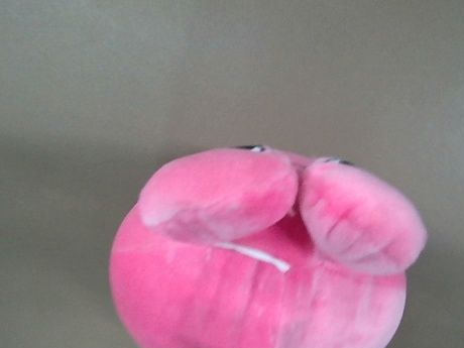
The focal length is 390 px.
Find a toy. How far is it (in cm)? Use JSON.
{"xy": [261, 258], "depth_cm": 17.2}
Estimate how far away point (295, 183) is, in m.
0.146
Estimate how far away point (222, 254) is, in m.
0.179
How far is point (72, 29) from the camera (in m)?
0.285
